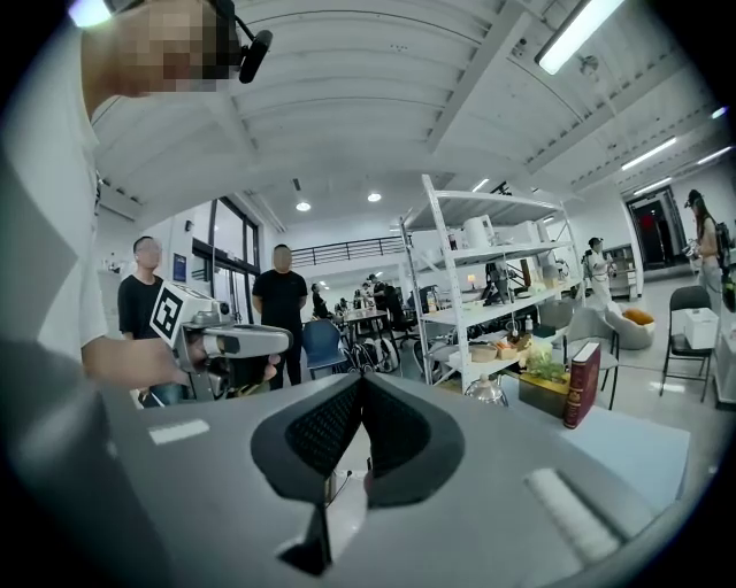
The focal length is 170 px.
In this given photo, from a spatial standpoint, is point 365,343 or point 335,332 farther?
point 365,343

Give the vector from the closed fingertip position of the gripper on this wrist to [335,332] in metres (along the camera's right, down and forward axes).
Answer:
(-0.331, 0.446, 1.856)

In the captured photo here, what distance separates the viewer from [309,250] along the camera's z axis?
7.04 meters

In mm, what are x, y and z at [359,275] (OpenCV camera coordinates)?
(-213, -588, 7138)

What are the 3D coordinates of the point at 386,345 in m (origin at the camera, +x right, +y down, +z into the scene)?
(0.295, 0.736, 2.223)

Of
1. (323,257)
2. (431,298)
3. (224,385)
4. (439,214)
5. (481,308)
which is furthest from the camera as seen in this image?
(323,257)

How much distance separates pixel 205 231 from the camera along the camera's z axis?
3.16 metres

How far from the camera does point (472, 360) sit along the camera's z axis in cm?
111.0

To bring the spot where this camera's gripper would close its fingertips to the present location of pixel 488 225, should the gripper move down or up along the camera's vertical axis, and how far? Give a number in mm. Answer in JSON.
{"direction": "up", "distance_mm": 518}

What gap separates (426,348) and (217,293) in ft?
15.02

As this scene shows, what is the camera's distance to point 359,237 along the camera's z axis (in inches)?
284.77

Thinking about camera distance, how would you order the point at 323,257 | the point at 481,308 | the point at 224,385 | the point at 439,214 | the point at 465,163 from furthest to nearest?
the point at 323,257, the point at 465,163, the point at 481,308, the point at 439,214, the point at 224,385

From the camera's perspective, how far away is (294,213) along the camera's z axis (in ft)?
21.10

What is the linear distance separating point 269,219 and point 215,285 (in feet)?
12.22

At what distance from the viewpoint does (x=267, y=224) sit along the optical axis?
6172 millimetres

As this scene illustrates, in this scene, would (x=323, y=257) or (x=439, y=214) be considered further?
(x=323, y=257)

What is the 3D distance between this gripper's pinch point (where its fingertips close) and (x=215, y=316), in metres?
0.21

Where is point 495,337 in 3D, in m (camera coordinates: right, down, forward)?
(1.092, 0.401, 1.236)

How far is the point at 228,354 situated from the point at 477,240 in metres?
1.40

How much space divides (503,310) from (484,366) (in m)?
0.40

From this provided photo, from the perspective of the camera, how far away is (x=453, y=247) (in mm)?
1233

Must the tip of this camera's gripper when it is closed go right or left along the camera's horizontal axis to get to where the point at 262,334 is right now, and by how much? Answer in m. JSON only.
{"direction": "left", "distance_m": 0.110}

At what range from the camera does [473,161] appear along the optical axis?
67.72 inches

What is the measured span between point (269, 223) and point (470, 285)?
7333 millimetres

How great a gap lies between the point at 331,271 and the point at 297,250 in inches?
67.93

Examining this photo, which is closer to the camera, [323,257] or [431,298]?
[431,298]

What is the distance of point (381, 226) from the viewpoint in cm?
732.9
